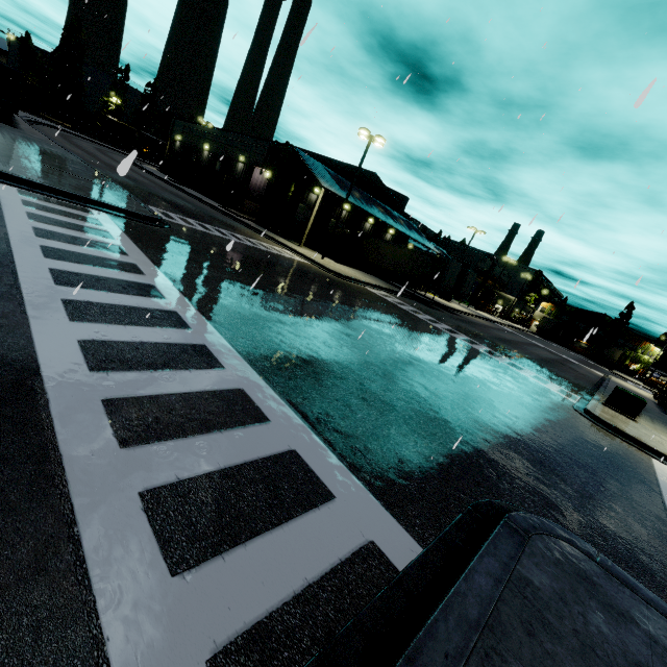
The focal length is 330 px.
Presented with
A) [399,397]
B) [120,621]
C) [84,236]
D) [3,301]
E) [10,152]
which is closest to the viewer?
[120,621]

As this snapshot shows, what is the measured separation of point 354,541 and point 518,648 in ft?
5.08

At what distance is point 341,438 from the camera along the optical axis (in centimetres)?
505

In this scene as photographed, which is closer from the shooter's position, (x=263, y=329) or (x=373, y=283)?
(x=263, y=329)

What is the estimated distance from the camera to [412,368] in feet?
33.0

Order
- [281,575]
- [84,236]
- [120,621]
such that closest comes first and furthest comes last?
1. [120,621]
2. [281,575]
3. [84,236]

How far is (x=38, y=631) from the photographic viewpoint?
1939mm

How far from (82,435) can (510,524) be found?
5.04 metres

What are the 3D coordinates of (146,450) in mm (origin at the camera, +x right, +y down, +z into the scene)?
(-1907, 1195, 3400)

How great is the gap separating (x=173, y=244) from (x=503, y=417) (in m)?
12.3

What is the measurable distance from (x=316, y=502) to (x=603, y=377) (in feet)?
150

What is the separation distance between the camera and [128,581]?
234 cm

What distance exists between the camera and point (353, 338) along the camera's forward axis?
34.4 ft

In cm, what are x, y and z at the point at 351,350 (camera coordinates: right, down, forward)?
(50, 48, 923)

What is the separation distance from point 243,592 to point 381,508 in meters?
1.95

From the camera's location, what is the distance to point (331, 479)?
4.12 m

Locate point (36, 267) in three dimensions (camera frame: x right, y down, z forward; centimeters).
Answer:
(-545, -122, 613)

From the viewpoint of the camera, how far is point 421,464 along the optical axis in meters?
5.30

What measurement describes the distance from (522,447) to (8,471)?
880 cm

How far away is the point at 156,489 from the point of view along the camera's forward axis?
120 inches

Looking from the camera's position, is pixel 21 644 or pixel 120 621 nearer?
pixel 21 644

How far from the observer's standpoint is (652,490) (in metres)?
8.77

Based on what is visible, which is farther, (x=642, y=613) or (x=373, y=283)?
(x=373, y=283)
